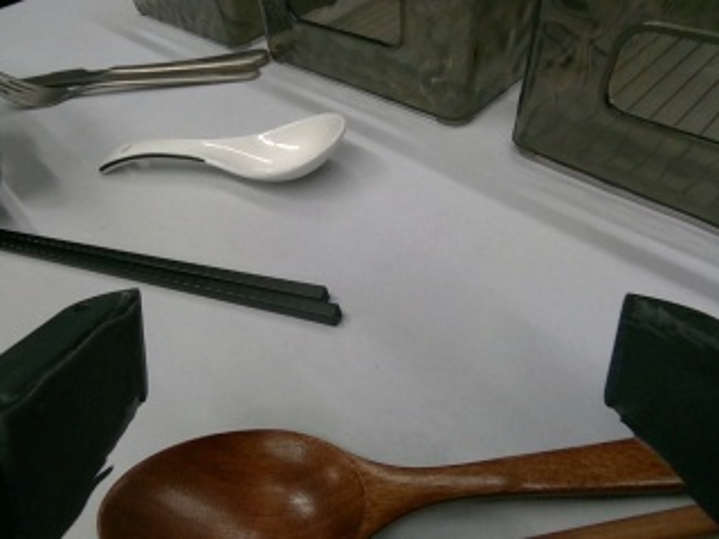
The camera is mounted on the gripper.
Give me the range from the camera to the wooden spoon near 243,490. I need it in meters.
approx. 0.125 meters

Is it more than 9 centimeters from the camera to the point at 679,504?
yes

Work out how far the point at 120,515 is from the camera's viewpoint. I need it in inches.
approx. 4.6 inches

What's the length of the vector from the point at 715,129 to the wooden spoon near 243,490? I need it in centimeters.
approx. 23.1 centimeters

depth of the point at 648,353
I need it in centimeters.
approx. 8.0 centimeters

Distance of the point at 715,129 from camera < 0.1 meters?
no

